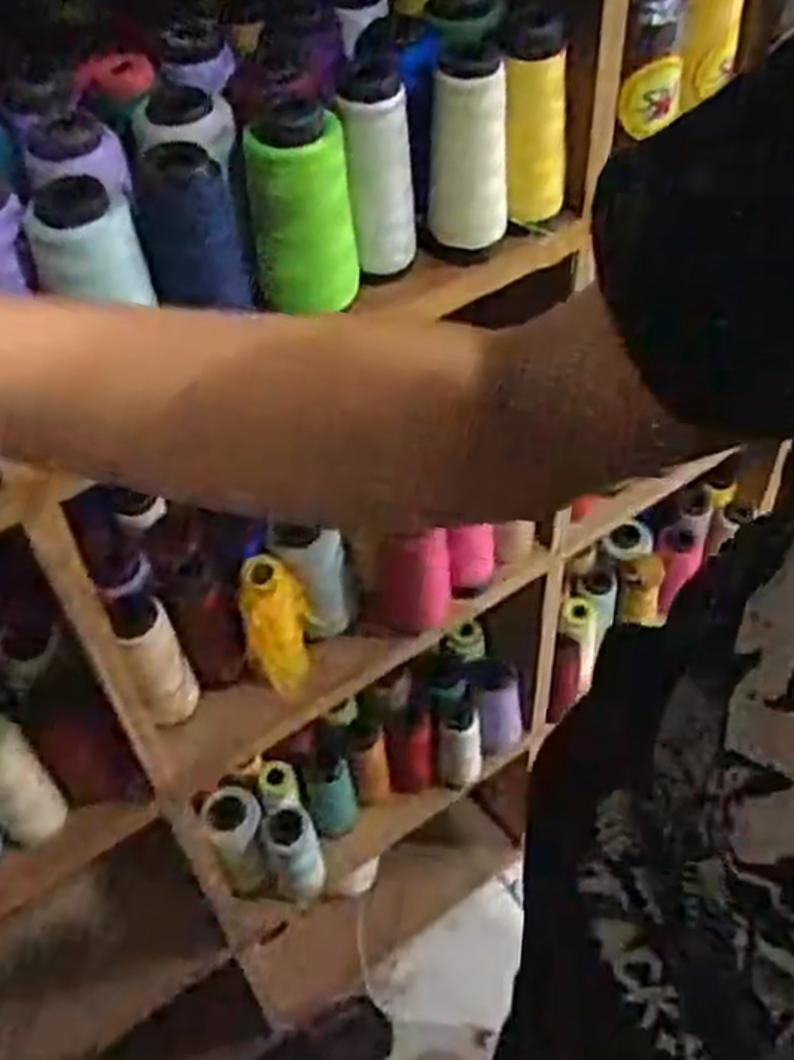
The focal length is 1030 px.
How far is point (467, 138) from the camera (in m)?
0.517
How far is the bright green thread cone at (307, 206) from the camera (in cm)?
50.0
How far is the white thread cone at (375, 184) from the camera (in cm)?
52.0
